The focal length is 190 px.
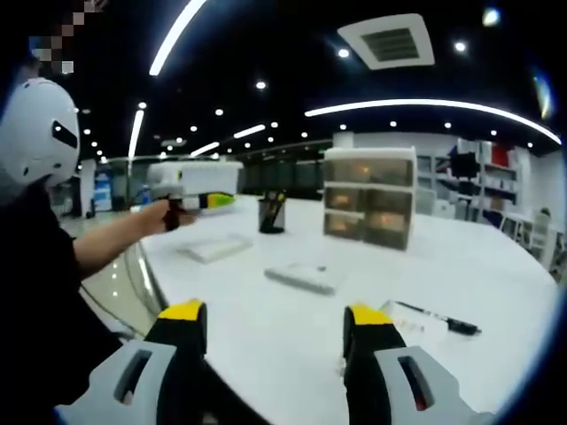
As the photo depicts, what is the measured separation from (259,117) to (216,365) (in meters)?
5.146

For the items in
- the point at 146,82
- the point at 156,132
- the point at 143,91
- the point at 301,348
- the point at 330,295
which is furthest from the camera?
the point at 156,132

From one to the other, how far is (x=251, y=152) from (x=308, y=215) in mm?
5599

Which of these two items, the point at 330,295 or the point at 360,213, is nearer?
the point at 330,295

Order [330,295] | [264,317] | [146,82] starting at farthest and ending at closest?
[146,82] → [330,295] → [264,317]

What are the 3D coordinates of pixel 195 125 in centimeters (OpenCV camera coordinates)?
(-229.3, -261.1, 440.3)

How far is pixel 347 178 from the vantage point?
42.0 centimetres

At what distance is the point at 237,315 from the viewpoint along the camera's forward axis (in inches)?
7.63

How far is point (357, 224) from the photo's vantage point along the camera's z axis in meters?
0.421

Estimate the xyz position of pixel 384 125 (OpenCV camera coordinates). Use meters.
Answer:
(2.979, -2.616, 4.145)

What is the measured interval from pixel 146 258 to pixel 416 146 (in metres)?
5.664

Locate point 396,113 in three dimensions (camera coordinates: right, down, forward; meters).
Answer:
(2.979, -2.652, 3.484)

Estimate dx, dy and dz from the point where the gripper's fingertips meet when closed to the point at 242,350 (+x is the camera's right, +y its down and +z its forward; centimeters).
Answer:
(-4.4, 6.7, 1.5)

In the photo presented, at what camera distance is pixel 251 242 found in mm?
450

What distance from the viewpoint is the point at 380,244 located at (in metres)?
0.383

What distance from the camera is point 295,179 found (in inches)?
212.17

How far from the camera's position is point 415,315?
0.149 meters

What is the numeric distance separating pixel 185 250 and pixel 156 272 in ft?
0.310

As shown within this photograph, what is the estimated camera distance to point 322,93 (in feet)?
10.278

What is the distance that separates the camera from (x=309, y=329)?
0.171 metres

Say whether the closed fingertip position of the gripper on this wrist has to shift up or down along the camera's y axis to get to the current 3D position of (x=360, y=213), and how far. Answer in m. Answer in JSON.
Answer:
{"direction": "up", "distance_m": 0.068}

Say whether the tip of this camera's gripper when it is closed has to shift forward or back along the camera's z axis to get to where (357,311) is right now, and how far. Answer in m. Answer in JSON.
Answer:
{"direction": "back", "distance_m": 0.036}

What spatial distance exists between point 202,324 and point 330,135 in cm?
588.8

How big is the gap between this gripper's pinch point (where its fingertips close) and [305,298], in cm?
11.4

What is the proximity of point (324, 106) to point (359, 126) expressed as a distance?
163.0cm

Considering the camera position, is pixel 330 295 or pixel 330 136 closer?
pixel 330 295

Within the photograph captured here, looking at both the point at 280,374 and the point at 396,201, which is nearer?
the point at 280,374
